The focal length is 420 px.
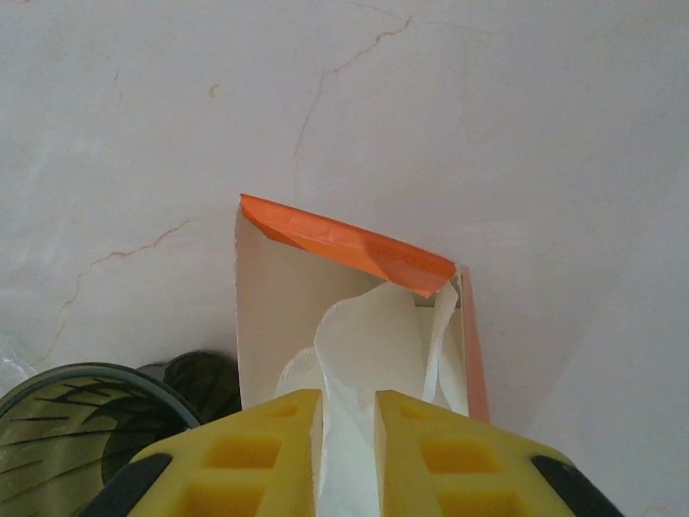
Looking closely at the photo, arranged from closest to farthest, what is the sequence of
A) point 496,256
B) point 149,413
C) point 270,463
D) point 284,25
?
point 270,463 < point 149,413 < point 496,256 < point 284,25

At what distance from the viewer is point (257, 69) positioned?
23.6 centimetres

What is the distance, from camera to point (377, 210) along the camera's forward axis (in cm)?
22.2

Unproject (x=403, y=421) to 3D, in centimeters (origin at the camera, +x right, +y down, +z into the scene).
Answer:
(1.1, 2.9, 7.4)

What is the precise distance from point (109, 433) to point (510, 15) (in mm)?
285

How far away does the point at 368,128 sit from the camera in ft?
0.741

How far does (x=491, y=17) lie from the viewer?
0.733ft

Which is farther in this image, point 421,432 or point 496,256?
point 496,256

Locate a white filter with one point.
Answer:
(373,334)

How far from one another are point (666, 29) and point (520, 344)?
176 millimetres

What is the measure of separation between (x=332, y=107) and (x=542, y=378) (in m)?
0.176

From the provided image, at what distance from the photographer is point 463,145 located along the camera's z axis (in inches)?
8.63

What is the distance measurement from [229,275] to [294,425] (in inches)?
6.47

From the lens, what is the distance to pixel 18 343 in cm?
23.7

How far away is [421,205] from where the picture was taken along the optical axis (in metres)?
0.219

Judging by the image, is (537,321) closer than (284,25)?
Yes

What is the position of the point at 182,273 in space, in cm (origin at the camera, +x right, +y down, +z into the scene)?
(-8.7, 0.8, 23.0)

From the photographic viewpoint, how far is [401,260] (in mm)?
88
